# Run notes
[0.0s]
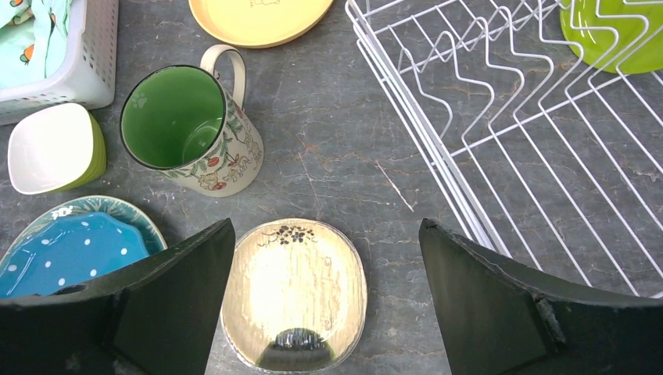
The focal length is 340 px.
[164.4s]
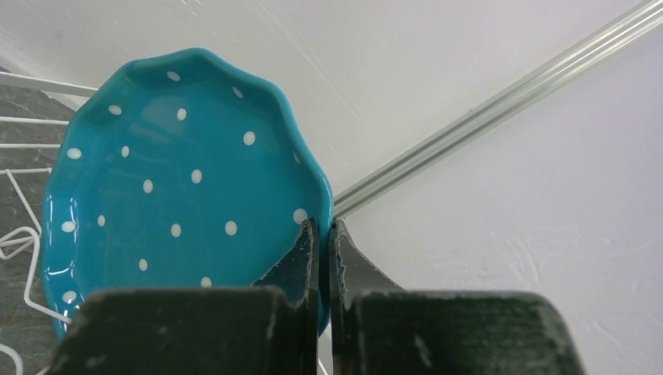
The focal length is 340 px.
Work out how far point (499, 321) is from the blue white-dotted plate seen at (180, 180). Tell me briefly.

Looks like 7.2 in.

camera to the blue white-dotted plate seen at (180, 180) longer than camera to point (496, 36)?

no

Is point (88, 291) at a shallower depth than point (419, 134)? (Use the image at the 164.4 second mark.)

yes

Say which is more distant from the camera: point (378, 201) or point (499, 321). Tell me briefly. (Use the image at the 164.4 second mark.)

point (378, 201)

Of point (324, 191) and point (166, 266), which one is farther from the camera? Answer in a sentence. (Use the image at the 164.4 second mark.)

The farther one is point (166, 266).

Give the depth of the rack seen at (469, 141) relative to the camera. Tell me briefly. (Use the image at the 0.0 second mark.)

Roughly 14.6 in.

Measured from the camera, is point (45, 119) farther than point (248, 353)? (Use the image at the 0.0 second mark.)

yes

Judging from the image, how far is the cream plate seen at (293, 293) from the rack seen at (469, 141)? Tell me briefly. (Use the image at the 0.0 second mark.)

Around 9.9 in.

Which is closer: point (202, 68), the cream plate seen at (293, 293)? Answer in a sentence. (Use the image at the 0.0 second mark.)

Point (202, 68) sits closer.

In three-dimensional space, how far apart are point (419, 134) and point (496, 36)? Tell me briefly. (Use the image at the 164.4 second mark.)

Around 6.5 in.

